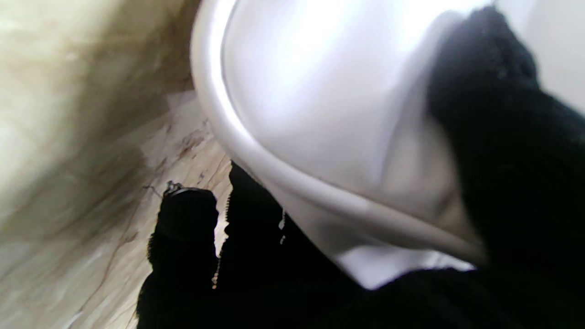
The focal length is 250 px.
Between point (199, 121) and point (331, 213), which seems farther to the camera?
point (199, 121)

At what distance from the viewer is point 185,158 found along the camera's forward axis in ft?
0.342

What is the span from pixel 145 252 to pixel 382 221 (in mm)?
106

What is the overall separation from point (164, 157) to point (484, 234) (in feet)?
0.329

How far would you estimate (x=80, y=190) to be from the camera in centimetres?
6.4

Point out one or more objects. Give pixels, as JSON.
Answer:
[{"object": "white fabric", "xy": [319, 106]}]

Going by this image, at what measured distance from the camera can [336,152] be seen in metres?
0.072

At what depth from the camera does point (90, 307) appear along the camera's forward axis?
9.8 centimetres

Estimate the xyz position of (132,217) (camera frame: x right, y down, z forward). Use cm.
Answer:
(-5.8, 2.0, 9.1)

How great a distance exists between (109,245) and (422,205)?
0.104 metres

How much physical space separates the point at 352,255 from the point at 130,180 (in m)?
0.073

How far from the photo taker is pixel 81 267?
0.080 meters

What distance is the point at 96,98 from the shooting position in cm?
5.5

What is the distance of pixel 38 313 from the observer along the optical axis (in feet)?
0.239

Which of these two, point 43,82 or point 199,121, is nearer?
point 43,82

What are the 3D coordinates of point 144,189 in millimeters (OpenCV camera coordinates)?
(-52, 9, 89)

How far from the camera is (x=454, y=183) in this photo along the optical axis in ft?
0.227
